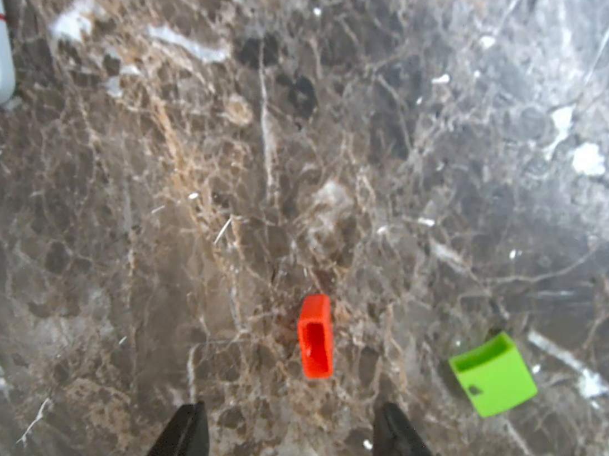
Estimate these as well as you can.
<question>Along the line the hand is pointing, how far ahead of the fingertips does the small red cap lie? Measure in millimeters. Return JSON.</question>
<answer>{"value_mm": 25}</answer>
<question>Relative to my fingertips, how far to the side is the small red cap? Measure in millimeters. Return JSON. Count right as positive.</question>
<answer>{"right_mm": 9}</answer>
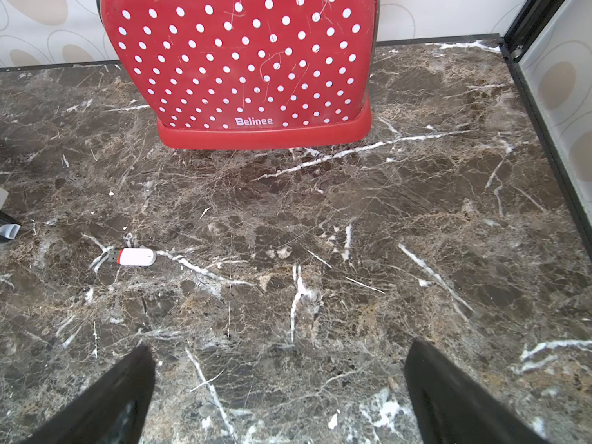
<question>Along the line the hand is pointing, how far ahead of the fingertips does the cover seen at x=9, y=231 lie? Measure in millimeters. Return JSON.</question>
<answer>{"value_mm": 223}</answer>
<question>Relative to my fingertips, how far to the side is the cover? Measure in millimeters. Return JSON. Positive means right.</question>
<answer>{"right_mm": -354}</answer>
